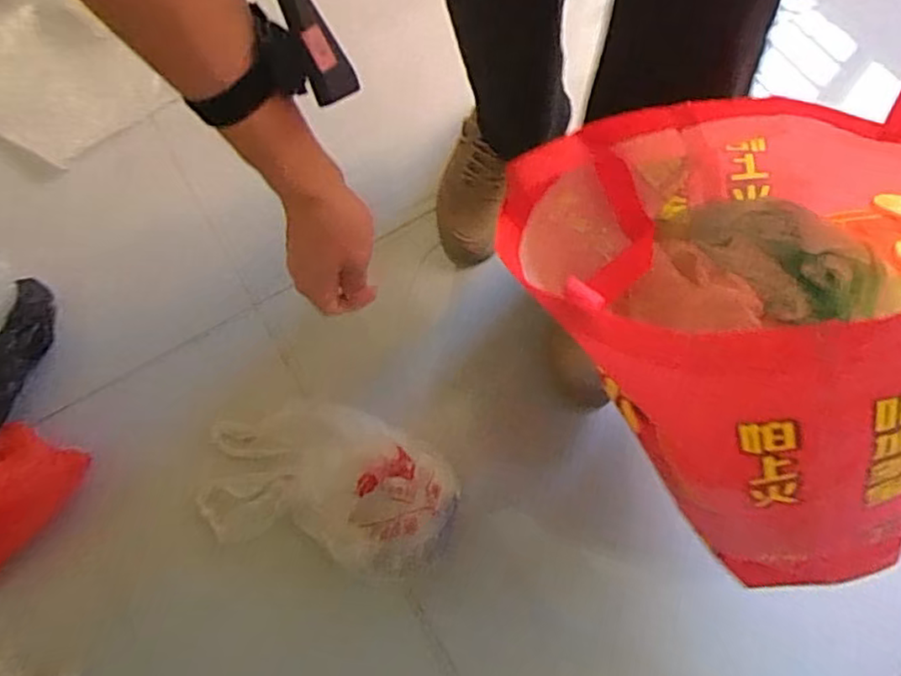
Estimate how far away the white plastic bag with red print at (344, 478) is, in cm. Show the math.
Endpoints: (212, 437), (460, 491)
Physical span ≈ 27.8 cm
Span in pixels = √((460 − 212)² + (491 − 437)²) = 254 px
Focal length ≈ 660 px
Distance = focal length × physical span / span in pixels = 660 × 27.8 / 254 = 72.2 cm
